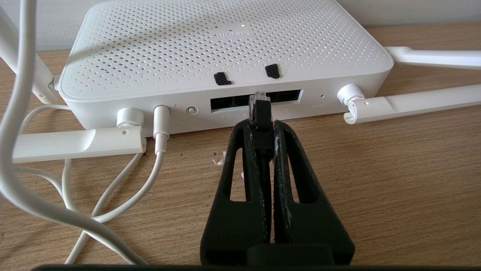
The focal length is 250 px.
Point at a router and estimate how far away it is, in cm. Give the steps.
Pixel: (226, 48)
Endpoints: (64, 66), (392, 66)
Size in the image = 392 - 64 = 328 px
True size ≈ 19.6 cm
Depth = focal length · true size / size in the image = 250 · 19.6 / 328 = 14.9 cm
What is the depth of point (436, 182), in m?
0.14
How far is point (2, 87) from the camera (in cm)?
17.8
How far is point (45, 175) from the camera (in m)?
0.12
